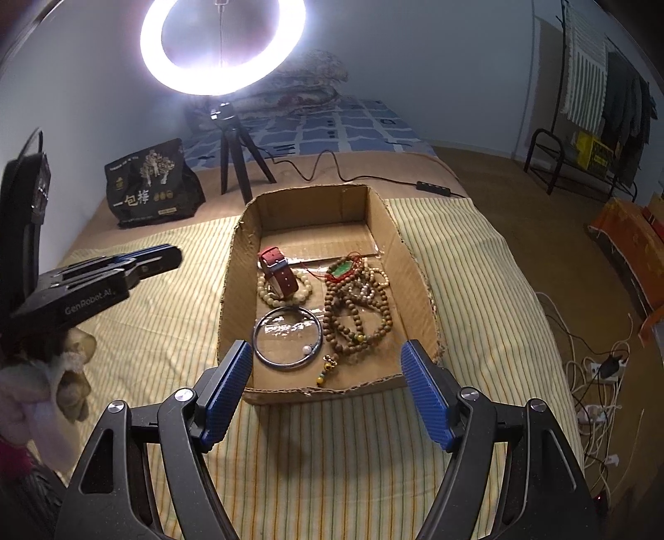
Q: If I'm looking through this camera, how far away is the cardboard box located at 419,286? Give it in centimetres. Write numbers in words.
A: Twenty-two centimetres.
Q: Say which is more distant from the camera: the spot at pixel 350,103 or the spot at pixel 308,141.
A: The spot at pixel 350,103.
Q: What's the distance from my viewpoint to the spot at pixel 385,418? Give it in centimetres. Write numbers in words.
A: Nineteen centimetres.
